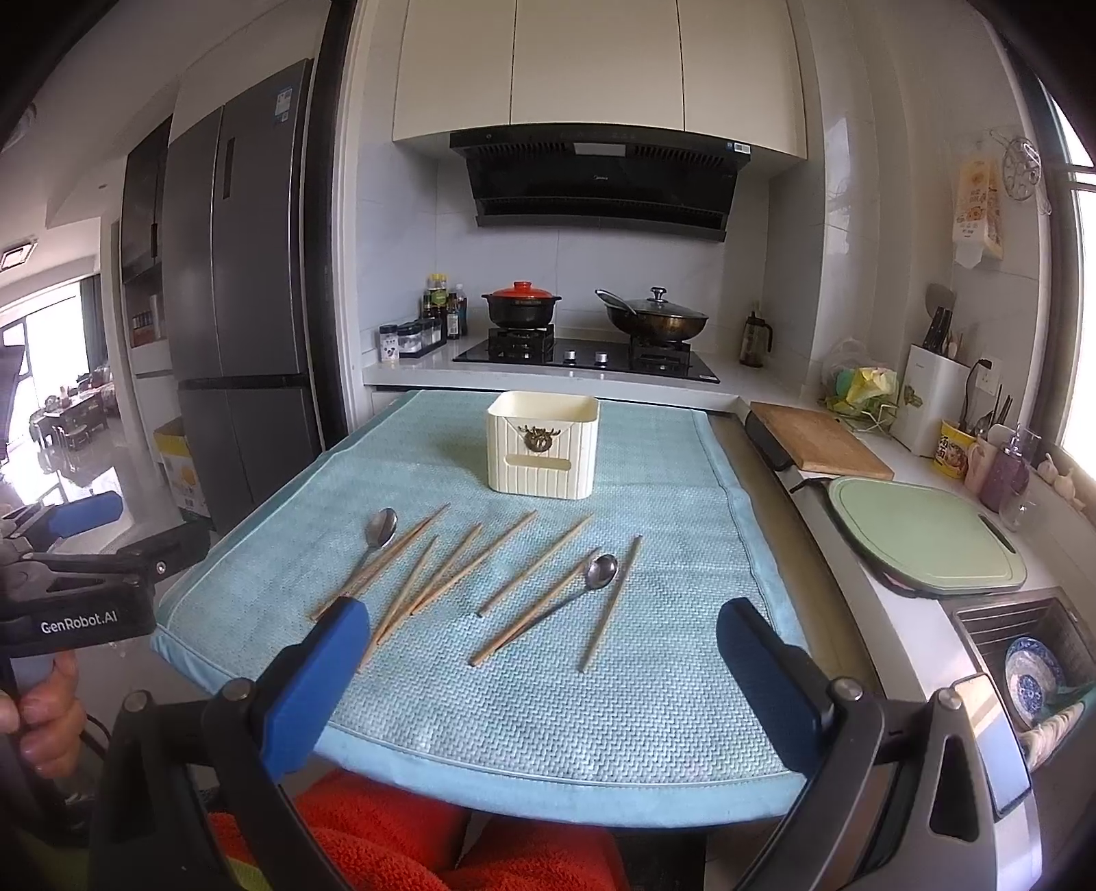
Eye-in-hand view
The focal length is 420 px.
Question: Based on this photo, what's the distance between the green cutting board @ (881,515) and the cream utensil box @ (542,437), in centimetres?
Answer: The distance is about 51.7 centimetres.

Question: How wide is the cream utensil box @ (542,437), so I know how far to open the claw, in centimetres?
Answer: Just about 15.8 centimetres.

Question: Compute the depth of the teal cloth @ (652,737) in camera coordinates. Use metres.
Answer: The teal cloth @ (652,737) sits about 0.295 metres away.

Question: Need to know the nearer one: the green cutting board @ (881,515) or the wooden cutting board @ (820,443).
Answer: The green cutting board is closer to the camera.

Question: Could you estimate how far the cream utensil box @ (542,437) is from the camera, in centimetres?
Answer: Its depth is about 59.4 centimetres.

